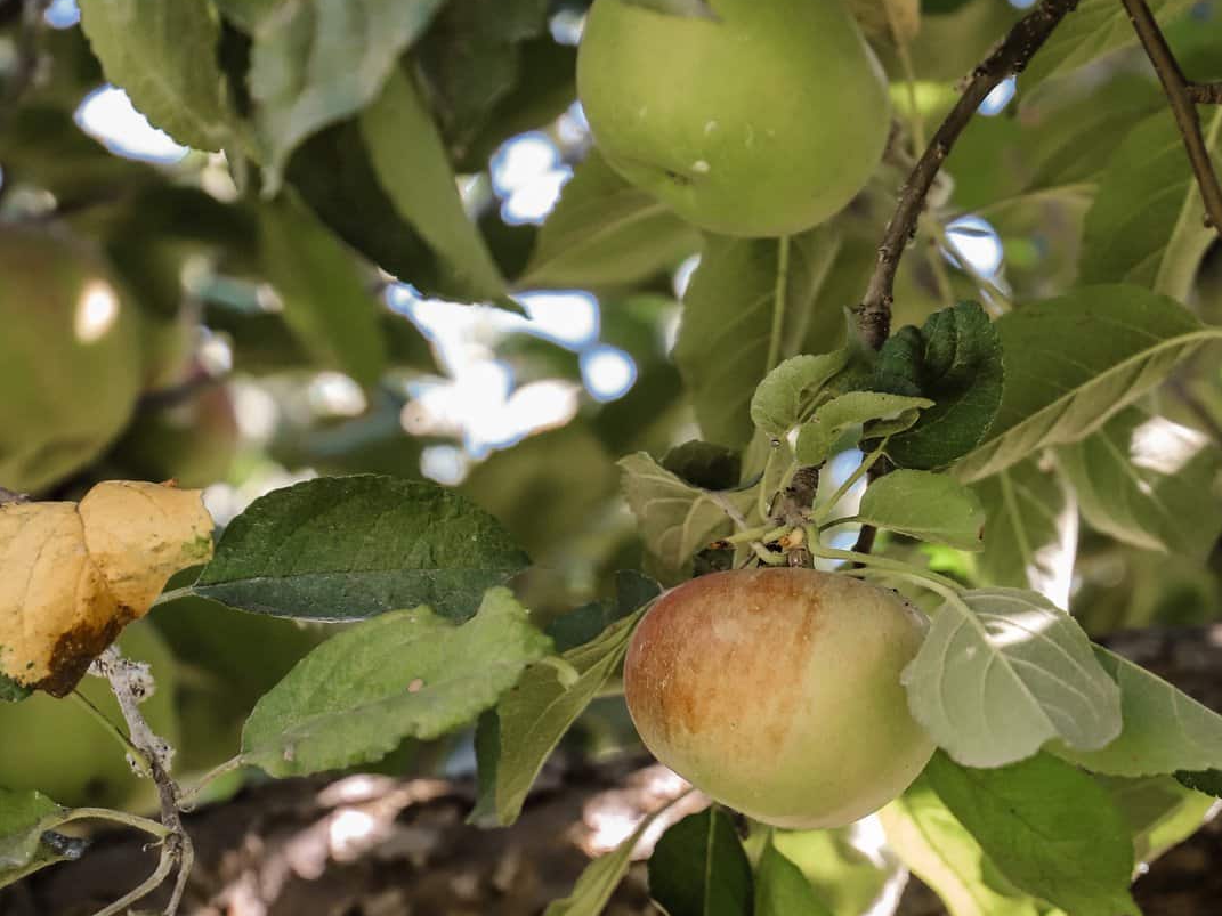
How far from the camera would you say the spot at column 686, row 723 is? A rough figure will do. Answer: Approx. 0.66 m.
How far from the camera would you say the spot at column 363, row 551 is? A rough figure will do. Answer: Approx. 0.69 m.
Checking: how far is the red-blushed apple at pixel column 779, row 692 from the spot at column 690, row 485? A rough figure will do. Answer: Approx. 0.10 m.
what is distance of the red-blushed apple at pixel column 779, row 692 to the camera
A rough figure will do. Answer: Approx. 0.65 m.
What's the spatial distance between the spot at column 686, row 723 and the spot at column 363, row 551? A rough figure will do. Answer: Approx. 0.09 m.
